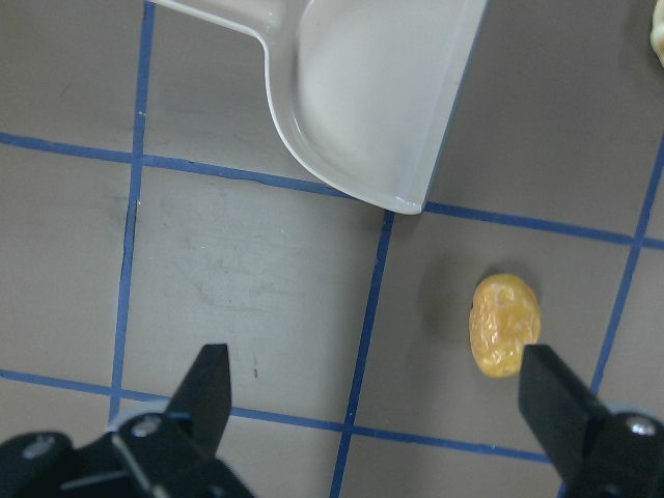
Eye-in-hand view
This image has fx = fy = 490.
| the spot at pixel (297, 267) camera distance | 46.6 cm |
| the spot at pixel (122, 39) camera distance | 42.5 cm |
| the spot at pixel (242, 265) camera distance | 46.5 cm |
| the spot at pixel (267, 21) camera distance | 42.3 cm |
